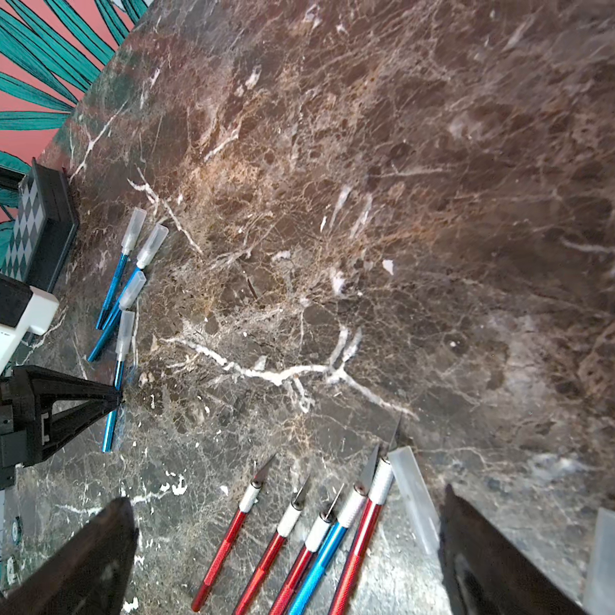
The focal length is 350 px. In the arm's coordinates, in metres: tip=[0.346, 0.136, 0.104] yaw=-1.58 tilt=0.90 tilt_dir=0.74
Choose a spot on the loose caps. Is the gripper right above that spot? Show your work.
Loose caps: pixel (414, 496)
Spot straight below the gripper: (403, 458)
Error right in the image ≈ 0.004 m
Error up in the image ≈ -0.015 m
Image right, in the arm's axes = (cos(yaw), sin(yaw)) = (cos(-1.58), sin(-1.58)) = (-0.009, -1.000)
Image up, in the arm's axes = (-sin(yaw), cos(yaw)) = (1.000, -0.009)
Move = error right × image right + error up × image up = 0.004 × (-0.009, -1.000) + (-0.015) × (1.000, -0.009) = (-0.015, -0.004) m
Goal = tip + move = (0.346, 0.136) + (-0.015, -0.004) = (0.331, 0.132) m
Length of the move = √((-0.015)² + (-0.004)²) = 0.016 m
Lined up (within 0.02 m)? 0.016 < 0.02, so yes
